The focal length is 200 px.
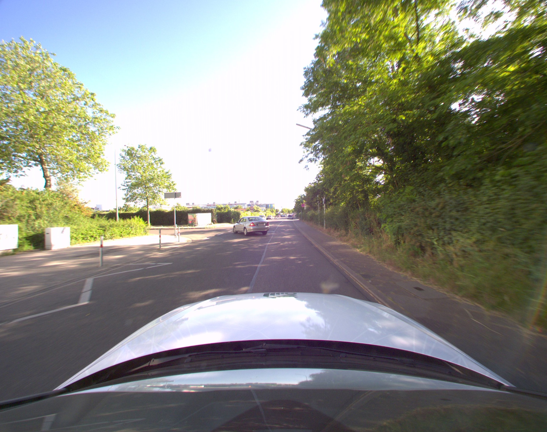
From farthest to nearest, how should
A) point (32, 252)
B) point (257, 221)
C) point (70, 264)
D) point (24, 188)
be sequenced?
point (24, 188)
point (257, 221)
point (32, 252)
point (70, 264)

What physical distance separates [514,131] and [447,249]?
2.65 metres

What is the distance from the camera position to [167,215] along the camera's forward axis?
35784 millimetres

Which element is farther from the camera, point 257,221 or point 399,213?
point 257,221

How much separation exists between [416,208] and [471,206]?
3.74 ft

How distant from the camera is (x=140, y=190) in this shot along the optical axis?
98.9ft

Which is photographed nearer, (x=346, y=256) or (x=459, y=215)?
(x=459, y=215)

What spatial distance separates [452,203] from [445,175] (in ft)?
4.57

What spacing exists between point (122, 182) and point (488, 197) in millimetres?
34929

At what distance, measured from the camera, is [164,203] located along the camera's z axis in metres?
28.3

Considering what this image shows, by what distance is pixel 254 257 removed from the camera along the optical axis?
7.06 metres

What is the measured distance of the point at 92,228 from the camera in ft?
41.9

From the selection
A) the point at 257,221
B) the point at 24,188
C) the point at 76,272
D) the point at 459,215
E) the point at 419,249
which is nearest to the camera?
the point at 459,215

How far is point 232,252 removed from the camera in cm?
814

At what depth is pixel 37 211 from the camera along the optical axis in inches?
516

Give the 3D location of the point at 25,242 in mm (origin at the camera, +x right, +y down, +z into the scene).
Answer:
(-11647, 1243, 9477)

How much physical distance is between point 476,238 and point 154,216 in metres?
40.9

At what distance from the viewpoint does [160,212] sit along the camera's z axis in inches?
1398

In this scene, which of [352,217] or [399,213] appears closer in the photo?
[399,213]

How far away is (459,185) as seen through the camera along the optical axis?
5.10 m

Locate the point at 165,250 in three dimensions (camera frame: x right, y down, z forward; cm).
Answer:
(-509, 161, 930)

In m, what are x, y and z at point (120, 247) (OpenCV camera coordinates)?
(-7.79, 1.61, 10.19)

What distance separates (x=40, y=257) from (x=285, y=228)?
16286 millimetres
